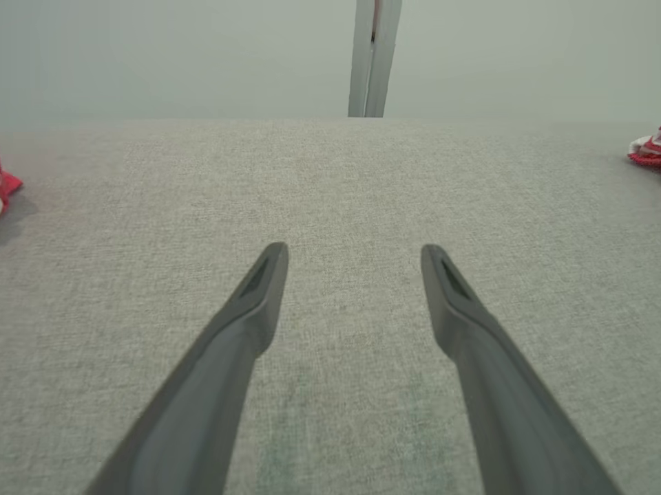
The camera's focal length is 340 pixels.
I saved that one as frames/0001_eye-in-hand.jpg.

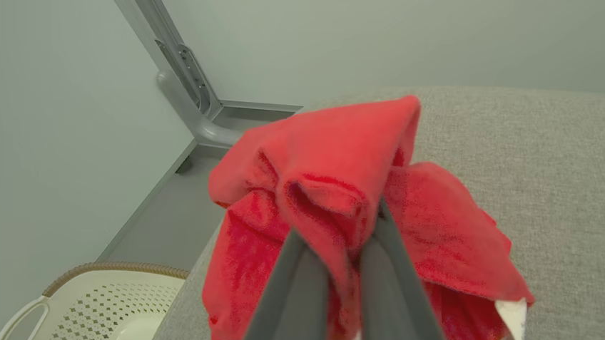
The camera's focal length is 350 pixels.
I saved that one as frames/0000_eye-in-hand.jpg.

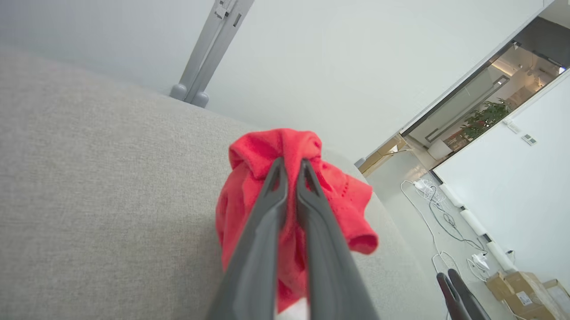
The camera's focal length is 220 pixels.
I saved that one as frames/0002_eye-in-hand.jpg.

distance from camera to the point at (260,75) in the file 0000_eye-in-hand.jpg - 77.8 centimetres
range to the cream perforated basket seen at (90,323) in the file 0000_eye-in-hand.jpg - 58.7 centimetres
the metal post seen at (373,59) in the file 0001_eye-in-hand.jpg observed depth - 60.2 centimetres
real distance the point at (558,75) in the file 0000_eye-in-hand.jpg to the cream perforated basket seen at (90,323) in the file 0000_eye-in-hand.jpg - 84.0 centimetres
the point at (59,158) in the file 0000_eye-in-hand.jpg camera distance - 56.4 centimetres
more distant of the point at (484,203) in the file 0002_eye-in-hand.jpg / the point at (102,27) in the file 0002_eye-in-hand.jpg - The point at (484,203) in the file 0002_eye-in-hand.jpg
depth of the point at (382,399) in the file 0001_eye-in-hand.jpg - 13.7 centimetres
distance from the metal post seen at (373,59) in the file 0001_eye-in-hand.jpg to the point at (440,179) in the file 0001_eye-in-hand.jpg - 45.4 centimetres
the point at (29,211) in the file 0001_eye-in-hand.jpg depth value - 21.0 centimetres
